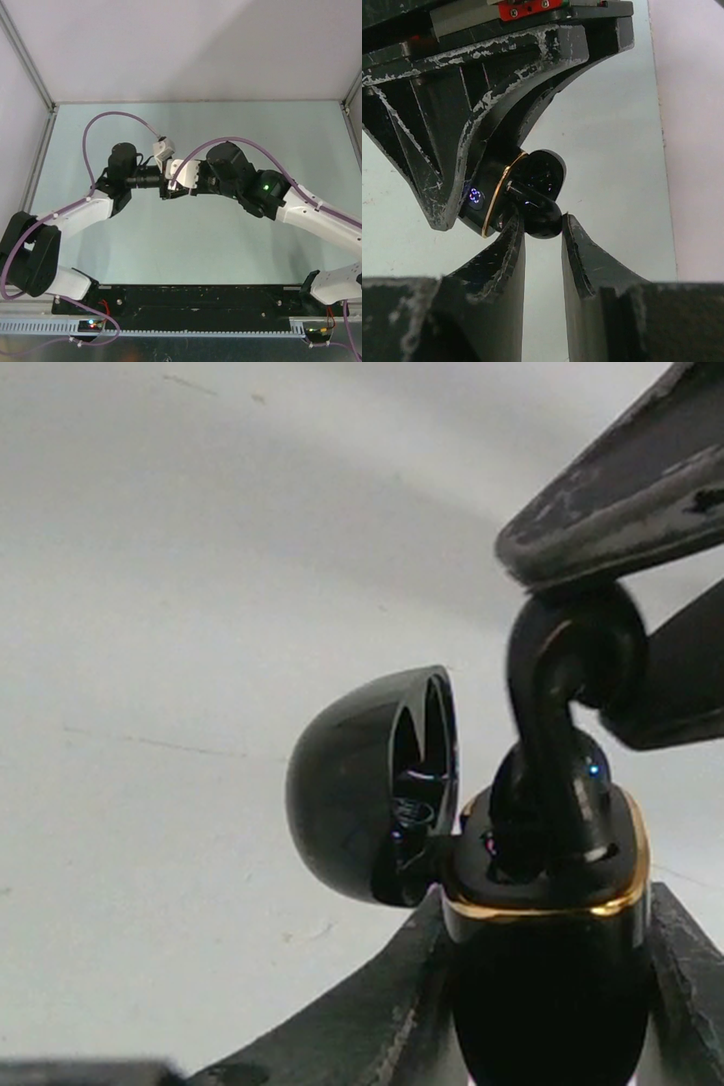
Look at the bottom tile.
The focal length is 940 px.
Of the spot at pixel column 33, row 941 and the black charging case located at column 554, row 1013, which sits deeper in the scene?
The spot at pixel column 33, row 941 is more distant.
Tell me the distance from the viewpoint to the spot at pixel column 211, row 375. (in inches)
Its depth is about 19.6 in.
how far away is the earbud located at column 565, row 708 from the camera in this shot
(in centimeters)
It's about 9.8 cm away.
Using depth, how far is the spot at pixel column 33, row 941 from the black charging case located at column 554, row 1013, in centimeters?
I get 26.4 cm.
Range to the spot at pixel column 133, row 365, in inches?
It's 19.3 in away.
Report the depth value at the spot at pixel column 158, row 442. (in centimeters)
It's roughly 46.3 cm from the lens.
